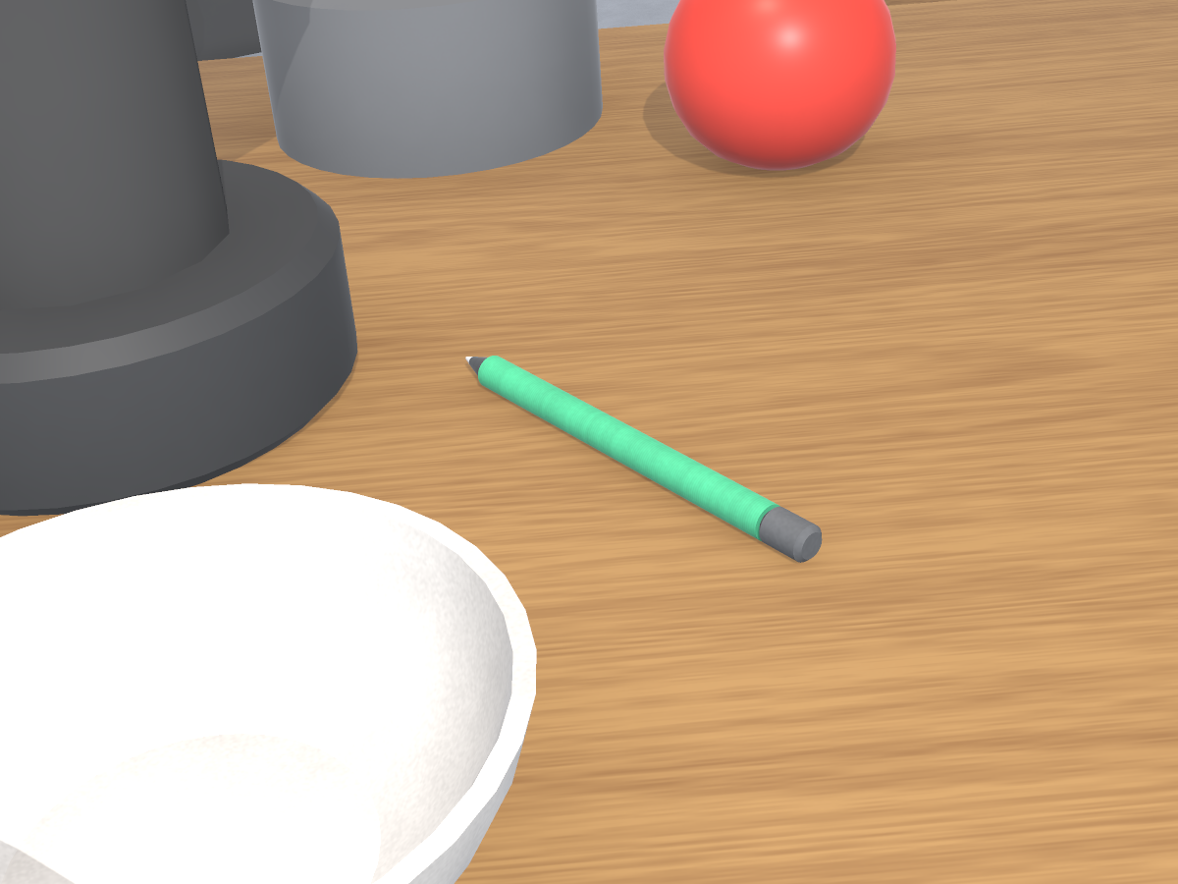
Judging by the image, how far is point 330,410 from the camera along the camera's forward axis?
1.055 feet

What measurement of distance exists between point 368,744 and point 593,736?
1.33 inches

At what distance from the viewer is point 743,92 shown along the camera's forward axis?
390 mm

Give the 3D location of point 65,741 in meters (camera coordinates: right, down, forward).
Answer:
(-0.077, 0.044, 0.224)

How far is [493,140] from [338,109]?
0.044 m

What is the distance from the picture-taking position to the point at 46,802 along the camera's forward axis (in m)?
0.218

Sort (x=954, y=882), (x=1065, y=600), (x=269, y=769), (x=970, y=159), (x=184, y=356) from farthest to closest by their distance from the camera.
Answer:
(x=970, y=159) > (x=184, y=356) > (x=1065, y=600) > (x=269, y=769) > (x=954, y=882)

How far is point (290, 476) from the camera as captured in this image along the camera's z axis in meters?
0.299

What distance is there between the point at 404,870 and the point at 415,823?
42mm

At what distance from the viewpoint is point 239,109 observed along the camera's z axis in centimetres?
49.8

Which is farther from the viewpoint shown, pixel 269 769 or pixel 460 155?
pixel 460 155

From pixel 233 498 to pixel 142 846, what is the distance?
0.172 ft

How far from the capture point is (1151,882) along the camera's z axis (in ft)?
0.653

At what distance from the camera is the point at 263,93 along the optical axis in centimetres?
51.1

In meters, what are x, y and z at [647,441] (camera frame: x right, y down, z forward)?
(0.011, 0.000, 0.288)

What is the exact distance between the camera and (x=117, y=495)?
0.288 meters

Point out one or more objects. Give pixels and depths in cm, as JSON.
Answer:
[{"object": "pen", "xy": [653, 459], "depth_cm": 28.5}]

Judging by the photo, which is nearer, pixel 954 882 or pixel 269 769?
pixel 954 882
